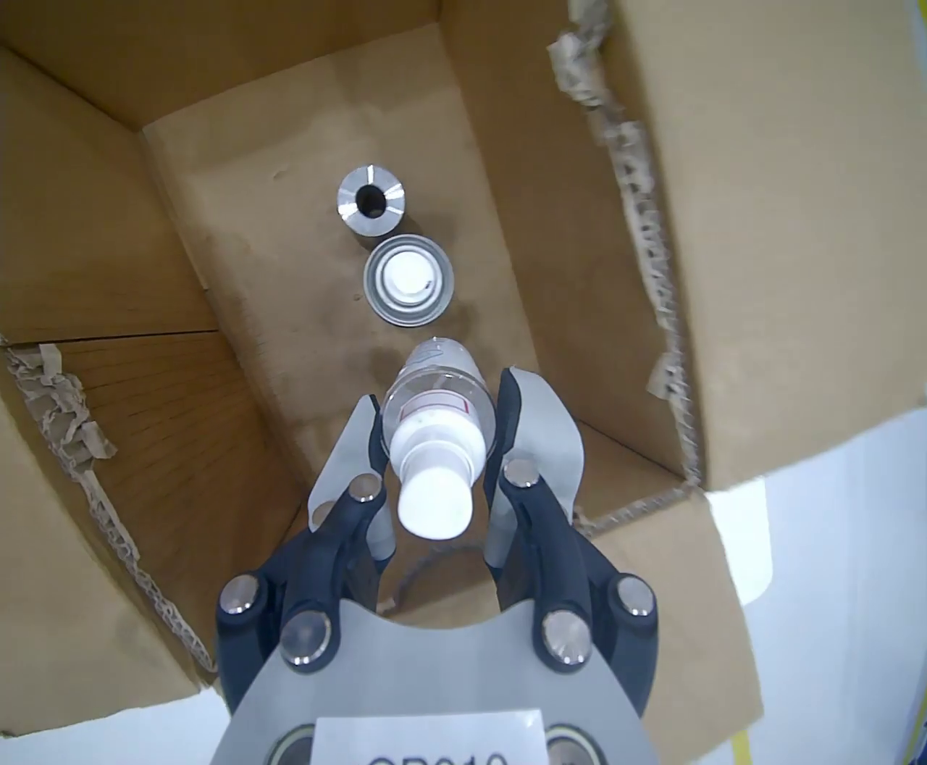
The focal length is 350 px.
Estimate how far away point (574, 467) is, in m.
0.093
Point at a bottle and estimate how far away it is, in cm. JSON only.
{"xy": [442, 437], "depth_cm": 8.2}
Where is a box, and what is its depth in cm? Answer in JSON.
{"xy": [182, 264], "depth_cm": 23.7}
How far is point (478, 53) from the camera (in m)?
0.197
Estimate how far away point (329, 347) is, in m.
0.277
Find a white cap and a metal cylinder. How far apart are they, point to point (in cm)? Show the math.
White cap: pixel (436, 498), depth ≈ 7.2 cm
Metal cylinder: pixel (371, 195), depth ≈ 20.8 cm
Gap in the image plane ≈ 14.5 cm
Depth gap = 20.8 - 7.2 = 13.6 cm
Total distance = √(gap in the image plane² + depth gap²) = √(14.5² + 13.6²) = 19.9 cm
